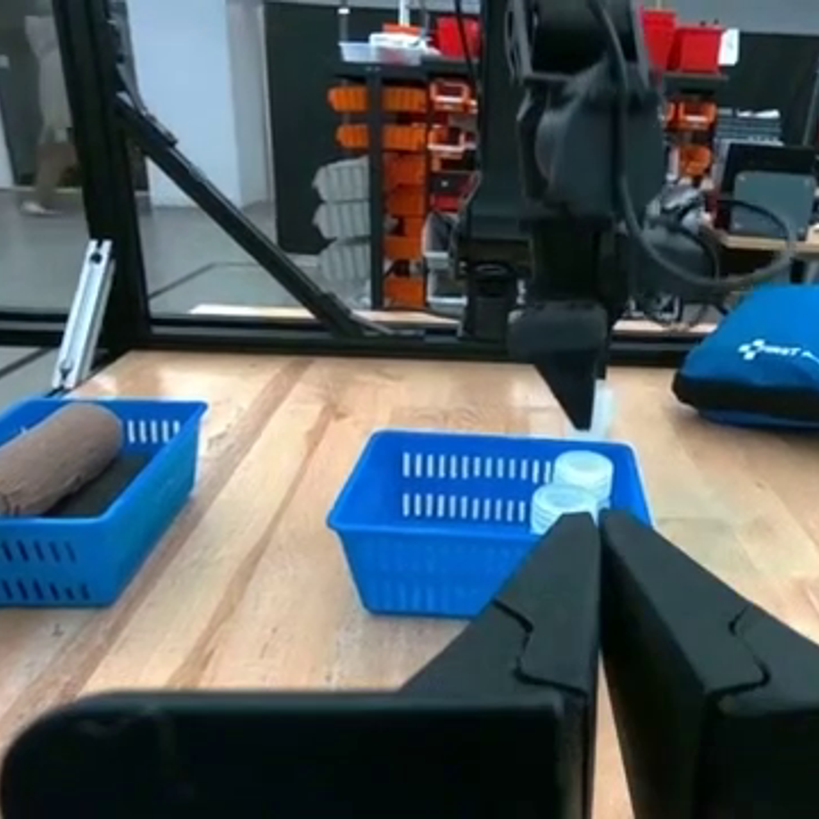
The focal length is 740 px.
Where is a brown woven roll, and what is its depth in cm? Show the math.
Position in the image: (44, 465)
Edge pixels: (13, 439), (51, 504)
Size in the image = sqrt((51 - 13)^2 + (504 - 439)^2) = 75 px
Actual size: about 3.8 cm
Depth = focal length * actual size / size in the image = 740 * 3.8 / 75 = 37.5 cm
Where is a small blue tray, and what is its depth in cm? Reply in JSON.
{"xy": [412, 535], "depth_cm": 33.1}
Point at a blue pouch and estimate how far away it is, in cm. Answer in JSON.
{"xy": [786, 367], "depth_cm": 57.4}
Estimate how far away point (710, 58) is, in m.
2.112
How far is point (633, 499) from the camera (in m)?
0.376
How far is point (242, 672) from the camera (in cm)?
32.4
